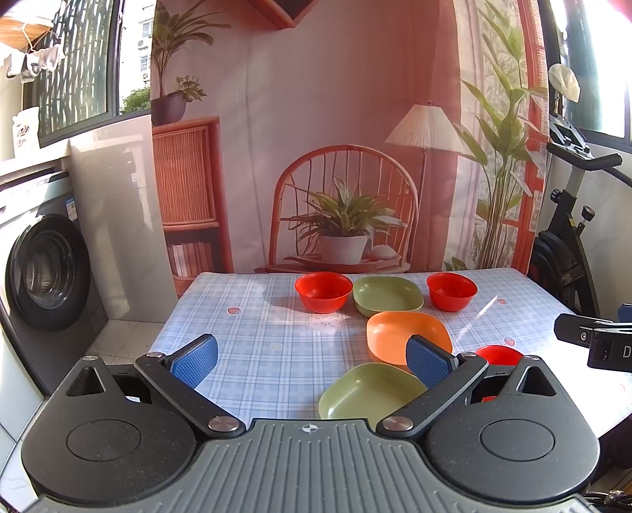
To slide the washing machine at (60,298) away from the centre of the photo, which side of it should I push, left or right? Right.
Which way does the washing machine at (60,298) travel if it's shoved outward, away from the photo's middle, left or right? Left.
